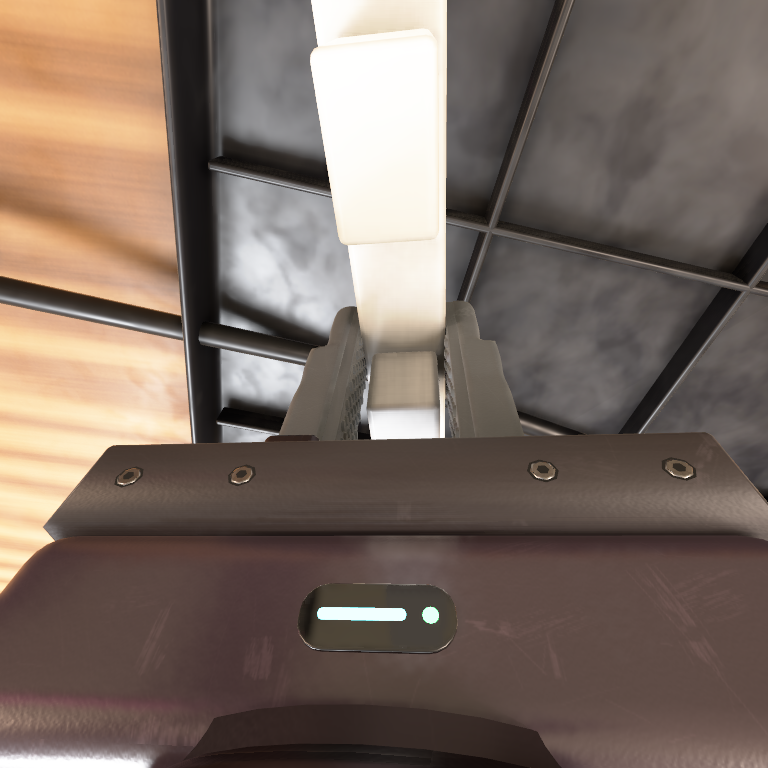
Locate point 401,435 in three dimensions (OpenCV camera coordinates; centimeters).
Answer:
(0.5, 1.6, 13.4)

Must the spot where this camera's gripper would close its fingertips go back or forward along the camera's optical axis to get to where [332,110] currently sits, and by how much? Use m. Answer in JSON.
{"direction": "back", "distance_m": 0.085}

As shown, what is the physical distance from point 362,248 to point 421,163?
0.042 meters

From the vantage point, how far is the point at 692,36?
0.197m

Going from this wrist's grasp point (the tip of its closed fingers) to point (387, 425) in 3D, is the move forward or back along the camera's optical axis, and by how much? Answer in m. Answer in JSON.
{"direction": "back", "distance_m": 0.031}

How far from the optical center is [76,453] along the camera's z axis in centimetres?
39.1

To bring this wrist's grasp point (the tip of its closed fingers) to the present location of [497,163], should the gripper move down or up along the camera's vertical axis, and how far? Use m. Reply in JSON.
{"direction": "up", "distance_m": 0.097}

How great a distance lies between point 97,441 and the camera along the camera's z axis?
0.380m

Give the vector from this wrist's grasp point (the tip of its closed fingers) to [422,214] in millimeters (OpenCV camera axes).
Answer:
(0, -14, -73)

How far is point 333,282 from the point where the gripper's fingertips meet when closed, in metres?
0.128

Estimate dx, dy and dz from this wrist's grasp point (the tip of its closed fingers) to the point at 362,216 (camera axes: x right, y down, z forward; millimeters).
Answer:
(-12, -14, -72)

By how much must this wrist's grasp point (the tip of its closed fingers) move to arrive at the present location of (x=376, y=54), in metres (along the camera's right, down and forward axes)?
(-0.009, -0.034, -0.090)

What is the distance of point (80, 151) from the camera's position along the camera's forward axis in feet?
0.803

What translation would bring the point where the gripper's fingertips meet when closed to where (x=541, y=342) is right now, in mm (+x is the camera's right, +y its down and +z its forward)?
(99, -7, 131)

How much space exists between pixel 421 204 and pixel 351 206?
0.014 metres

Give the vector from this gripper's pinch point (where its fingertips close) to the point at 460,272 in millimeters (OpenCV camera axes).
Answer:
(39, -48, 105)

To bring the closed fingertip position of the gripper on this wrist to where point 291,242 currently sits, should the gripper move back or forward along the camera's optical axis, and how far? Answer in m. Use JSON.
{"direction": "forward", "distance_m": 0.100}

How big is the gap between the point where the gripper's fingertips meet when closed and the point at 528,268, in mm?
139

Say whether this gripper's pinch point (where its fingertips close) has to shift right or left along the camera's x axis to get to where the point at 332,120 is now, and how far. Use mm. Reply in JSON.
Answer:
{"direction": "left", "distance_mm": 17}

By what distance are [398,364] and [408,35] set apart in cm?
8.6
